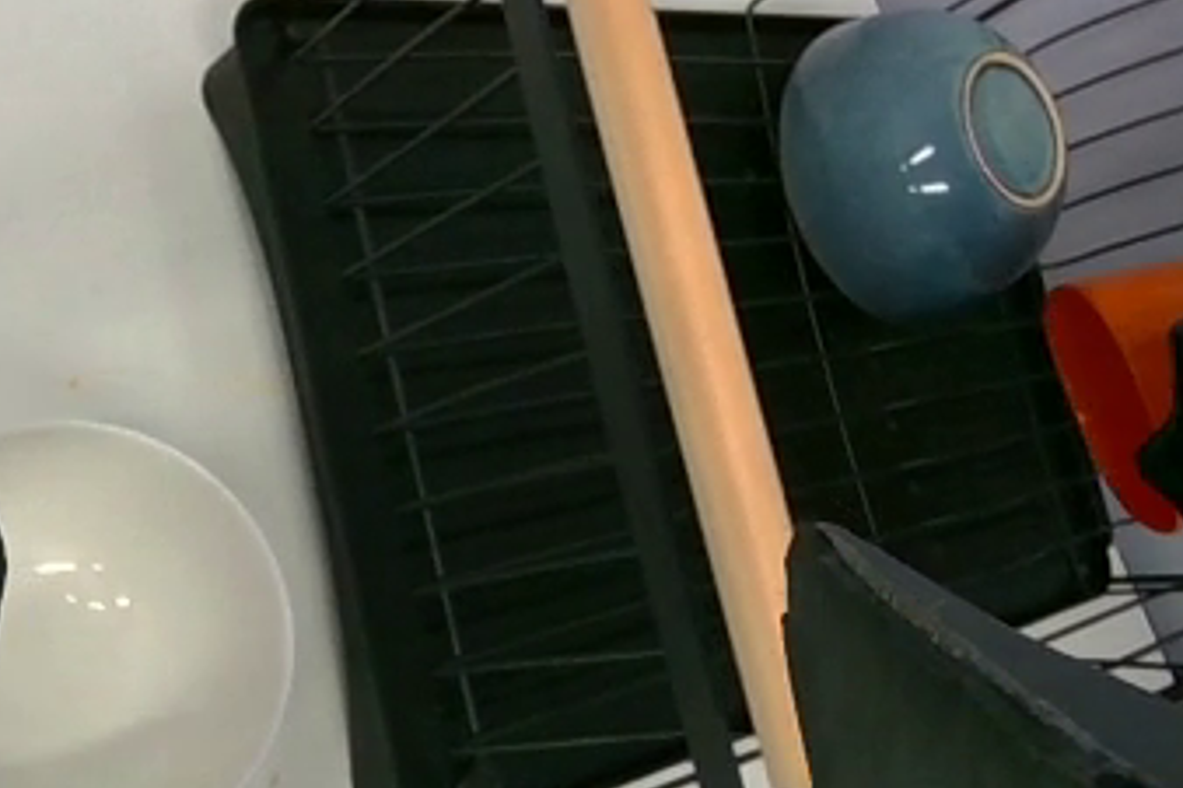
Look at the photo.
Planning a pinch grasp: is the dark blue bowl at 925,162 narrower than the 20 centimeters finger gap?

yes

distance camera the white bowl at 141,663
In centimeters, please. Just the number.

40.6

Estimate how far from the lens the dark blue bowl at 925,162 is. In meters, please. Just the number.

0.550

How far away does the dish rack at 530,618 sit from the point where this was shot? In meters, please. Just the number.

0.498

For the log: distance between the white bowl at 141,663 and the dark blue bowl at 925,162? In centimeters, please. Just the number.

36.1

